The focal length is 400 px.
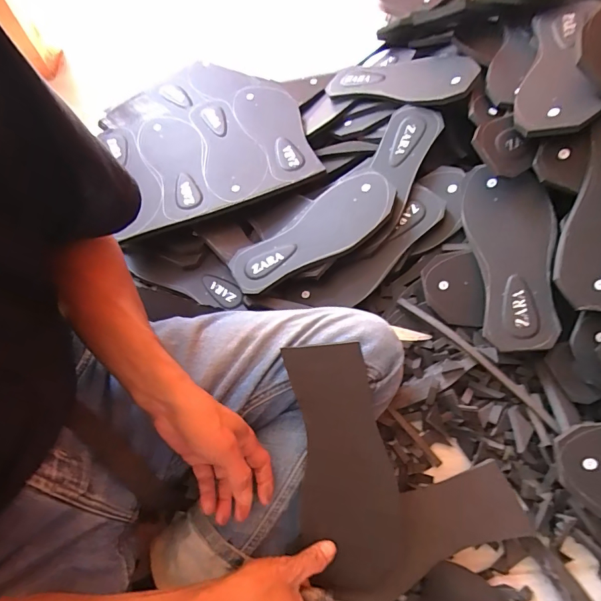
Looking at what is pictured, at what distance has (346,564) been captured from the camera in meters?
0.415

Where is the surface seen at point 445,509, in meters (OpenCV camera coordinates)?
(0.158, 0.227, 0.419)

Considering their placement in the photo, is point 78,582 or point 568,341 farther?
point 568,341

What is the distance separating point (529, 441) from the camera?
1.533 feet

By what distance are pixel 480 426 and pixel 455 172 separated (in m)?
0.342

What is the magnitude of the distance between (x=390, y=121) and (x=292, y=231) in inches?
8.89

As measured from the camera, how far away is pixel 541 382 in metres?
0.489

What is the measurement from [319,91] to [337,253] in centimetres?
34.6

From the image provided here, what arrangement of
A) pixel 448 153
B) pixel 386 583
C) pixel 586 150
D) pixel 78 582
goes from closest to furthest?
1. pixel 78 582
2. pixel 386 583
3. pixel 586 150
4. pixel 448 153

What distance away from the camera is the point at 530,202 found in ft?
1.679

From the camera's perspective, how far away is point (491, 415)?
0.481m

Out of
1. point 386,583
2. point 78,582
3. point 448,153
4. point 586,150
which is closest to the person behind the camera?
point 78,582

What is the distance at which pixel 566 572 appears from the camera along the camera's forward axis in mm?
417

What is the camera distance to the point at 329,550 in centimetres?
39.0

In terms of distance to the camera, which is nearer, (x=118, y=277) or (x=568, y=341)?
(x=118, y=277)

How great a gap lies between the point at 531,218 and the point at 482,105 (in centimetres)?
17.3

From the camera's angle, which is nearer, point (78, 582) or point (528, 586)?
point (78, 582)

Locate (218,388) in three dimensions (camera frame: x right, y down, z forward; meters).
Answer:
(-0.086, 0.093, 0.414)

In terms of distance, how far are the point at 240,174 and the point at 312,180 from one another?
12.0 cm

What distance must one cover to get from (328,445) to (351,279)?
246 mm

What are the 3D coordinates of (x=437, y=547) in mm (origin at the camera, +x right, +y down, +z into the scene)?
(146, 264, 411)

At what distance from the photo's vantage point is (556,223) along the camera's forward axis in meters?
0.499
